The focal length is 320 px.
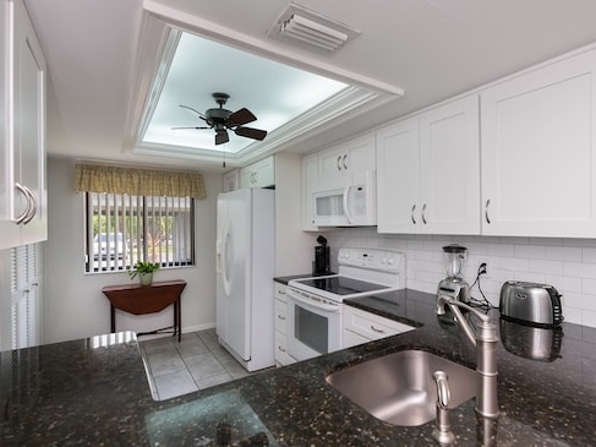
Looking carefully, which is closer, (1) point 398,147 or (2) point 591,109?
(2) point 591,109

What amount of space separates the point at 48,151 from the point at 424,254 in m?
3.92

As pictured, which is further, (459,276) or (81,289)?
(81,289)

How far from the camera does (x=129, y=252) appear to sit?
4233 millimetres

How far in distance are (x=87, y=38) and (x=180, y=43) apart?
484mm

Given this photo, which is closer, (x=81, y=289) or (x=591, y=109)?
(x=591, y=109)

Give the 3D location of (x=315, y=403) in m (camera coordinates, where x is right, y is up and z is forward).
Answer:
(0.05, -0.52, 0.90)

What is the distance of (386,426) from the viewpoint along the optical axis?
0.78 m

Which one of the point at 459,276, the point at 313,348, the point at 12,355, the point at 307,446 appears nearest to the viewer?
the point at 307,446

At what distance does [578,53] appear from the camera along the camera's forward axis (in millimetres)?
1417

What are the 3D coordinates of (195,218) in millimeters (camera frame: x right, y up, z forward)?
(-1474, 63, 4667)

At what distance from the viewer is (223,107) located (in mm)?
2627

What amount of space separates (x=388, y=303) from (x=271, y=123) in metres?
1.98

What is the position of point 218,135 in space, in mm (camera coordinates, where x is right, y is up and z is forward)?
(-613, 682, 2532)

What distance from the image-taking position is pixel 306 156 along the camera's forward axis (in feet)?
11.4

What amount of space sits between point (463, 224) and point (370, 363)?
1106 mm

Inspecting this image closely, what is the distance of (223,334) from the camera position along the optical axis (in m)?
3.81

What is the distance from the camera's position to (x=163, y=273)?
443 cm

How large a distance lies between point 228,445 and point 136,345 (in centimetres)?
87

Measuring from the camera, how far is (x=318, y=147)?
3205mm

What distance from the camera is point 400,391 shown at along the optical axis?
130cm

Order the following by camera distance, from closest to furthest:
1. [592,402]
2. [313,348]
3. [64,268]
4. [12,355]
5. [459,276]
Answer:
[592,402] → [12,355] → [459,276] → [313,348] → [64,268]

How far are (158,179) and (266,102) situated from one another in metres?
2.36
